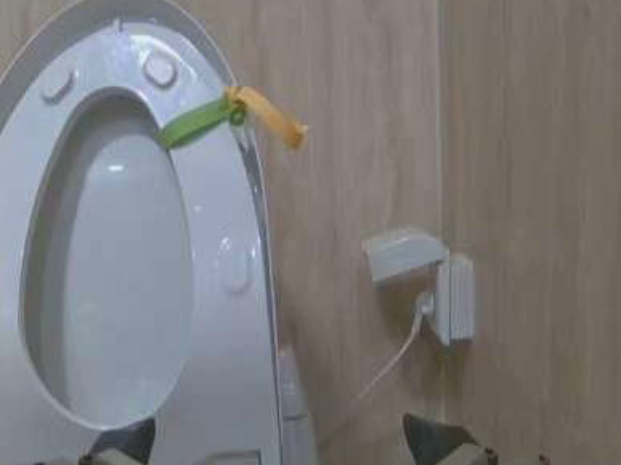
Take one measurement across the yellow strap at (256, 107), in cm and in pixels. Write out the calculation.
Actual size ≈ 9.7 cm
Opposite edges: (228, 87), (302, 140)
Apparent size = sqrt((302 - 228)^2 + (140 - 87)^2) = 91 px
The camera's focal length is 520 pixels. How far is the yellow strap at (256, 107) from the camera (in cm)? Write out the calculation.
Distance = focal length * actual size / apparent size = 520 * 9.7 / 91 = 55.4 cm
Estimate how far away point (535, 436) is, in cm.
61.1
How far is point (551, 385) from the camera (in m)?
0.569
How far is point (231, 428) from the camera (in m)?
0.579
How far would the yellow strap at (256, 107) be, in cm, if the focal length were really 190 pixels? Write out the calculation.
Distance = focal length * actual size / apparent size = 190 * 9.7 / 91 = 20.3 cm
